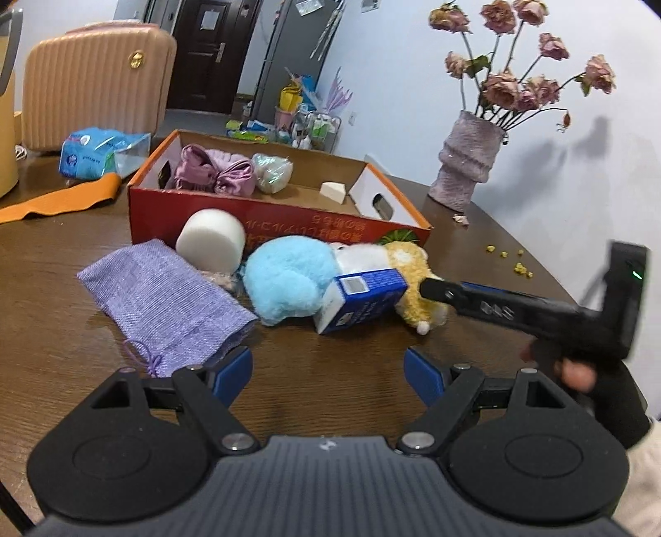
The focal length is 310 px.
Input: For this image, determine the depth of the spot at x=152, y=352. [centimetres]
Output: 17.4
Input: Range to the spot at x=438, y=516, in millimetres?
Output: 37
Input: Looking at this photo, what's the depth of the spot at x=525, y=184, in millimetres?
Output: 700
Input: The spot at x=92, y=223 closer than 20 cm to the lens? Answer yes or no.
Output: No
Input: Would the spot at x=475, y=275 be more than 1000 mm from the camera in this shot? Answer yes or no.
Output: No
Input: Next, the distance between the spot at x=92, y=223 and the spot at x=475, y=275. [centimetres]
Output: 54.4
